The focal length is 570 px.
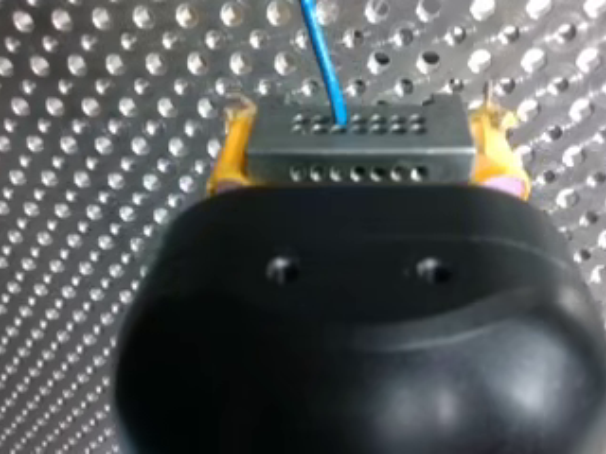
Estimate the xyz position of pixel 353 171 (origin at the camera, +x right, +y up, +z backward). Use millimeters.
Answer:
(11, 12, -120)

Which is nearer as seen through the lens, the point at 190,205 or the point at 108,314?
the point at 190,205

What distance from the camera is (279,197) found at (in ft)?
0.30

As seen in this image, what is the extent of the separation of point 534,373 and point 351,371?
0.075ft

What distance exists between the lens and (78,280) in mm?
359

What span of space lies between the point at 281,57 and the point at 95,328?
23.1 cm

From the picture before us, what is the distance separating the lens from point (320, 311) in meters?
0.07

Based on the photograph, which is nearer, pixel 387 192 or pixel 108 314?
pixel 387 192

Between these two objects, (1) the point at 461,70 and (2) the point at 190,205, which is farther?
(2) the point at 190,205

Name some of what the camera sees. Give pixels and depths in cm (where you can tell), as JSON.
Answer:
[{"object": "grey connector", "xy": [360, 142], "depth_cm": 11.9}, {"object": "blue cable", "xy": [322, 57]}]

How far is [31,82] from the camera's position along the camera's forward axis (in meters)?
0.29

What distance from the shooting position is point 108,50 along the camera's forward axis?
0.26 m

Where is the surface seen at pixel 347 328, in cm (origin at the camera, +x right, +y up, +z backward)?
(0.5, -1.2, -6.8)

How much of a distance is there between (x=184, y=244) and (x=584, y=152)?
200mm

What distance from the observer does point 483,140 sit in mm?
127

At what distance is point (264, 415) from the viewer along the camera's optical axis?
6.7 centimetres

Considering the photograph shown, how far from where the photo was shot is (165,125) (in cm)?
27.7

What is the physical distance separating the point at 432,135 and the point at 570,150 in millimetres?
140
